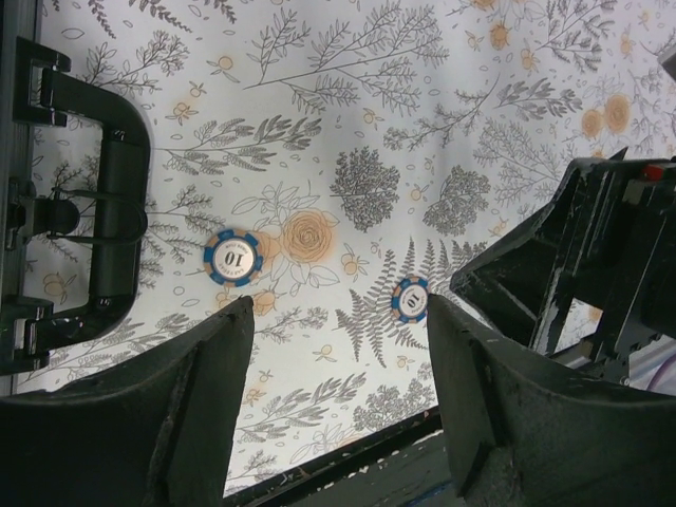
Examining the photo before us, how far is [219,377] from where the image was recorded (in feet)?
0.354

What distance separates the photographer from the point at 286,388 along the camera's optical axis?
1.033 ft

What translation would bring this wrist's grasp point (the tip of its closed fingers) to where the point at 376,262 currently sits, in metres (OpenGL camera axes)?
(0.028, 0.013, -0.183)

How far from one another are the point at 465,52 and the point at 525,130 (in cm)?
9.3

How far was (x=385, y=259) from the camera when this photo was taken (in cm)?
33.5

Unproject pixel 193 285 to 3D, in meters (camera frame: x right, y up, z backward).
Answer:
(-0.100, -0.021, -0.276)

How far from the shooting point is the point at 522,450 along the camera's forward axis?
2.80 inches

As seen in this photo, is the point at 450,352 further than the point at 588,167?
No

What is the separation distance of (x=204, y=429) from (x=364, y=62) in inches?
11.01

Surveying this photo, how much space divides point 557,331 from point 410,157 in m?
0.179

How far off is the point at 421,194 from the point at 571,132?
0.608 feet

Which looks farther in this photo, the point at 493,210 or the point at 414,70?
the point at 493,210

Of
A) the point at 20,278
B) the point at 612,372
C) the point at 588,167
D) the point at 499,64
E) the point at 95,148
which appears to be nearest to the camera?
the point at 588,167

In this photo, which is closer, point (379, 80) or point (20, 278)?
point (20, 278)

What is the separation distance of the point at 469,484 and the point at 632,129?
480mm

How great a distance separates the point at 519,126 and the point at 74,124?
34.6 centimetres

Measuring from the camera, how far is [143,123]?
0.237 meters

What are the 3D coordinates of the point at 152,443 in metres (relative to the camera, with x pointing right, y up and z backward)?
(-0.033, -0.033, -0.071)

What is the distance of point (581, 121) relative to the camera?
1.334 ft

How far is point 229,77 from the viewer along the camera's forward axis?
26.6 cm

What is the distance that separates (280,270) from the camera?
300 mm

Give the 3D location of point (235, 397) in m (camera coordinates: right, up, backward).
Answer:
(-0.033, -0.043, -0.124)

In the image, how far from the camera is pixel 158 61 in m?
0.248

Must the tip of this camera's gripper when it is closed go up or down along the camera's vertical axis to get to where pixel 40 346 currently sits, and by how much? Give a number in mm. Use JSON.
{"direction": "down", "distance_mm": 27}

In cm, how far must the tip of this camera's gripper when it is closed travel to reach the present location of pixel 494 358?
6.9

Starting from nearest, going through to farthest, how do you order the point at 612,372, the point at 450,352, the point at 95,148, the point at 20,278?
the point at 450,352, the point at 20,278, the point at 95,148, the point at 612,372

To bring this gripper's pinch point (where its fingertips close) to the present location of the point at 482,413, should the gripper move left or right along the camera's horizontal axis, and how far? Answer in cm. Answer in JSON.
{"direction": "right", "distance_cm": 3.2}
